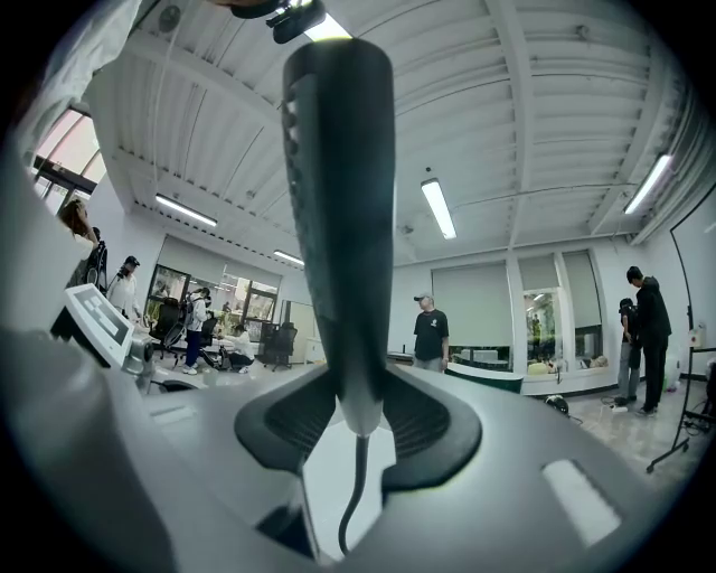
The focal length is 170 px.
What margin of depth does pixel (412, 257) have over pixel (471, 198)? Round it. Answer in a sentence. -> Seen from the camera, pixel (412, 257) lies further off than pixel (471, 198) by about 1.4 metres.
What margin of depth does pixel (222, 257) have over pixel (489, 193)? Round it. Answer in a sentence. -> Seen from the camera, pixel (222, 257) lies further off than pixel (489, 193) by about 2.1 metres.
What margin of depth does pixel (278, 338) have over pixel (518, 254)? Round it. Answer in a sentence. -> Seen from the camera, pixel (278, 338) lies further off than pixel (518, 254) by about 1.3 metres.
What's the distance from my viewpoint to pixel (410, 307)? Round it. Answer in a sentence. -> The depth of pixel (410, 307) is 3.5 metres.
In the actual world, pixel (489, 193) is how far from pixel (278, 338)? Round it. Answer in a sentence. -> Pixel (489, 193) and pixel (278, 338) sit about 4.8 metres from each other.
